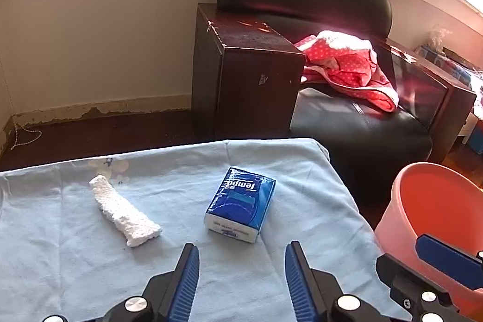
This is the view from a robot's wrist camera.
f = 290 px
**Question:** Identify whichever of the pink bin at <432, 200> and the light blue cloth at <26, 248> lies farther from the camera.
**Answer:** I think the pink bin.

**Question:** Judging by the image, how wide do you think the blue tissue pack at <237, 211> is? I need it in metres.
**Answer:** Approximately 0.052 metres.

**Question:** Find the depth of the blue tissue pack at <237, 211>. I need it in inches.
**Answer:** About 10.6 inches.

